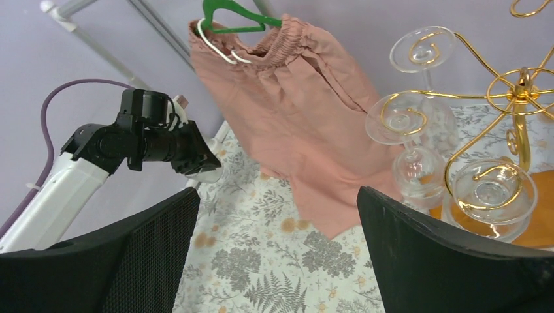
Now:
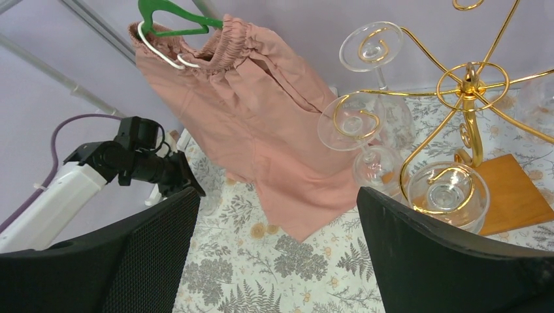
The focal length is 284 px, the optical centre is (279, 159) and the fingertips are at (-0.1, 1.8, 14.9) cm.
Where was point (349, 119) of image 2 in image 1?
[397, 116]
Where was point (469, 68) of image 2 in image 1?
[523, 73]
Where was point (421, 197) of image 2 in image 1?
[465, 193]
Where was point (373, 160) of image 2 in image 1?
[415, 160]
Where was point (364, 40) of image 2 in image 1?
[415, 43]
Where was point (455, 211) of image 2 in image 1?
[499, 207]
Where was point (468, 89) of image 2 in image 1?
[521, 93]
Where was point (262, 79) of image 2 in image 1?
[311, 76]
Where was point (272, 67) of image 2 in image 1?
[323, 65]
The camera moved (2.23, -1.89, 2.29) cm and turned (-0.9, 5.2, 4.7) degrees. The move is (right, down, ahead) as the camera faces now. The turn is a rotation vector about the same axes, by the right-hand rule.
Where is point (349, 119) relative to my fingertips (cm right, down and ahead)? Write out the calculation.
In image 1: (397, 116)
Lens distortion: small
Without the rotation = (397, 116) rotated by (0.9, -5.2, -4.7) degrees = (364, 105)
Parallax in x = 364 − 349 = 15 px
Pixels from centre = 364 − 279 = 85 px
Depth = (focal length × move right − pixels from centre × move ahead) / parallax = (284 × 2.23 − 85 × 2.29) / 15 = (633.32 − 194.65) / 15 = 438.67 / 15 = 29.2 cm
Right of the camera = (x − centre x) × depth / focal length = (349 − 279) × 29.2 / 284 = 7.2 cm
Down from the camera = (y − centre y) × depth / focal length = (119 − 159) × 29.2 / 284 = -4.1 cm
Offset = (right, down, depth) − fingertips = (7.2, -4.1, 29.2) − (-0.1, 1.8, 14.9) = (7.3, -5.9, 14.3) cm
Between the fingers? no
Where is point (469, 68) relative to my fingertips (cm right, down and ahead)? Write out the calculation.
In image 1: (523, 73)
Lens distortion: small, but the parallax is too slight for a reliable depth
Depth ≈ 25.0 cm
Right of the camera ≈ 17.0 cm
Down from the camera ≈ -8.2 cm
Offset = (right, down, depth) − fingertips = (17.0, -8.2, 25.0) − (-0.1, 1.8, 14.9) = (17.1, -10.0, 10.1) cm
Between the fingers? no
